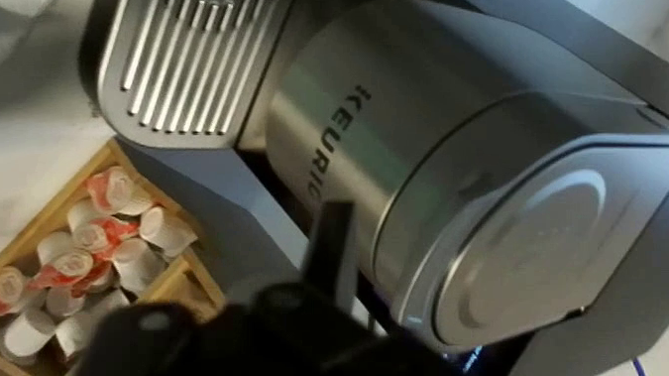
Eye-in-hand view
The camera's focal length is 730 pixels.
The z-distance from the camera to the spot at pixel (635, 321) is 0.484 m.
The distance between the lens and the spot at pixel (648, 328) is 0.514 m.
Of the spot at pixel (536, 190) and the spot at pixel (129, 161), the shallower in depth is the spot at pixel (536, 190).
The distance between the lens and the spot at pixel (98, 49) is 0.474 m.
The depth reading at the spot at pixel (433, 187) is 0.275 m.
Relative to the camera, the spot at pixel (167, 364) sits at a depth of 0.102 m.
